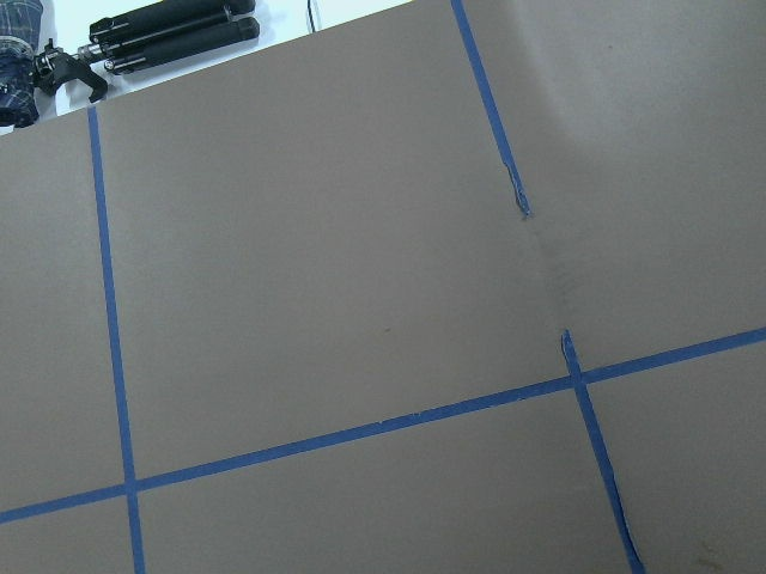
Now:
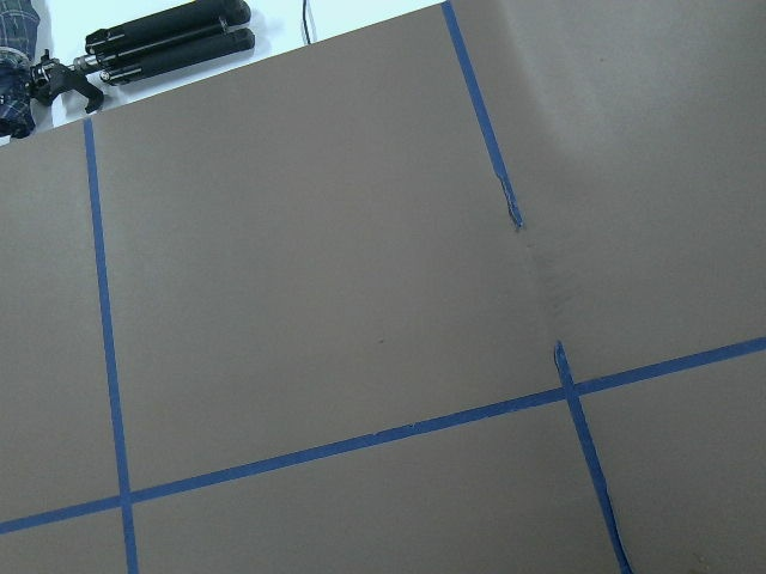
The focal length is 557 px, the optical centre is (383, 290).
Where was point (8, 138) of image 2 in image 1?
[12, 127]
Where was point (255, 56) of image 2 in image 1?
[259, 45]
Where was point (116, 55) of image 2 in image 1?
[120, 44]
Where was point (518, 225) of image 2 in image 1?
[526, 213]
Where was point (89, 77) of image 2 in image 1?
[93, 66]
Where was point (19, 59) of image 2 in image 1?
[23, 48]
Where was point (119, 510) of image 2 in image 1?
[123, 498]
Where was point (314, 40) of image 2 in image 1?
[318, 28]
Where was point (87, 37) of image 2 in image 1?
[91, 26]
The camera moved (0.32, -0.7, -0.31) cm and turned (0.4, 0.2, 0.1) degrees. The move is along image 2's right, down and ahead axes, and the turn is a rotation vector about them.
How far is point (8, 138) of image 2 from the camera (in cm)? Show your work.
Match in image 1: (12, 127)
Lens distortion: small
With the camera's turn undone = (12, 127) rotated by (-0.4, -0.2, -0.1) degrees = (10, 131)
Parallax in y = 131 − 138 = -7 px, too small to triangulate
Depth ≈ 71.7 cm
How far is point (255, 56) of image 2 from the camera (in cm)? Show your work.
Match in image 1: (259, 45)
Lens distortion: small
With the camera's turn undone = (259, 45) rotated by (-0.4, -0.2, -0.1) degrees = (257, 50)
Parallax in y = 50 − 56 = -6 px, too small to triangulate
Depth ≈ 69.7 cm
